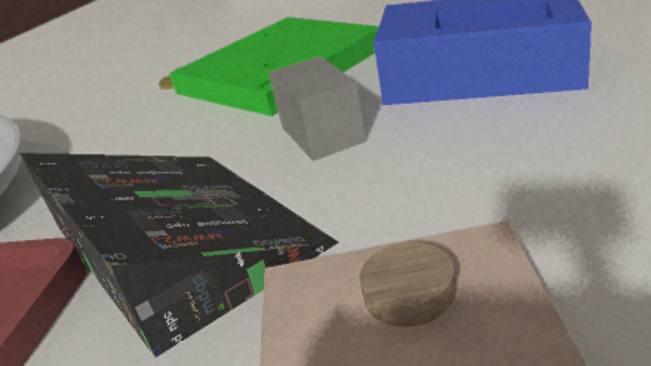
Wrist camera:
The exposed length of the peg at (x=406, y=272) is 0.01 m.
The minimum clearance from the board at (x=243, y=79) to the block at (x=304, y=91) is 0.02 m.
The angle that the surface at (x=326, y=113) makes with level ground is 90°.
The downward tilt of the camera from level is 31°.
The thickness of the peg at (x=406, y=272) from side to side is 0.04 m.
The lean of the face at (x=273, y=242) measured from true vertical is 62°.
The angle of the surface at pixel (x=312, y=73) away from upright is 90°.
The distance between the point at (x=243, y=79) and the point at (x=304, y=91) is 0.11 m.
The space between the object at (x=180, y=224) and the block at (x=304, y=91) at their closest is 0.04 m.
